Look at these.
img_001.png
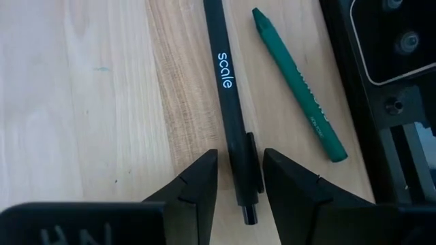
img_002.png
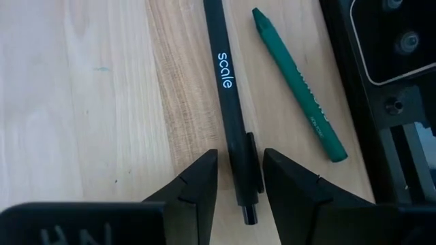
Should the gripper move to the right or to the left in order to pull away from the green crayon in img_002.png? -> left
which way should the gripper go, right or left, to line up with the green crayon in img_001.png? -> right
